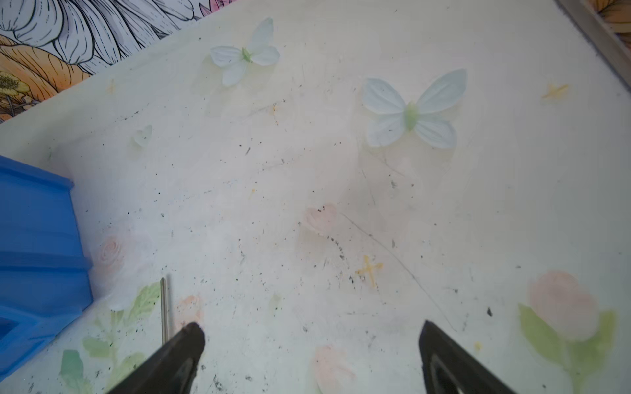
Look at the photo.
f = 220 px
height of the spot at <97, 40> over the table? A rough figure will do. It's 24 millimetres up.
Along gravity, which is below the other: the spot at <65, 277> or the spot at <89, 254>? The spot at <89, 254> is lower.
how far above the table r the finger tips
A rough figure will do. The tips are 118 millimetres up.
